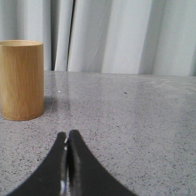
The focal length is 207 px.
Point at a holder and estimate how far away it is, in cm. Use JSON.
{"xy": [19, 80], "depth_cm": 33.4}
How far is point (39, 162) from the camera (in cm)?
25.9
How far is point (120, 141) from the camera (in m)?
0.310
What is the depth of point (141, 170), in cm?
25.1
